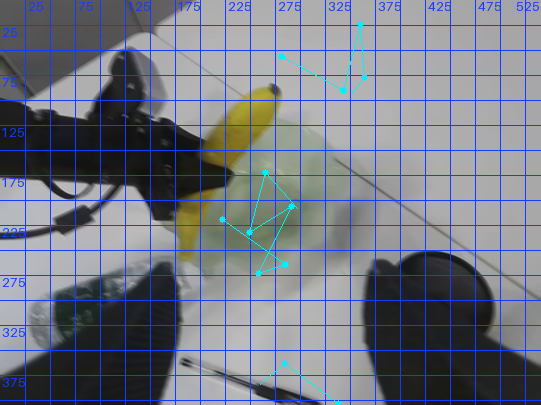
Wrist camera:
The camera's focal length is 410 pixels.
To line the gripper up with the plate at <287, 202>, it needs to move 1.2 inches to the right.
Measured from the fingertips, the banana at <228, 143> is 9.8 inches away.
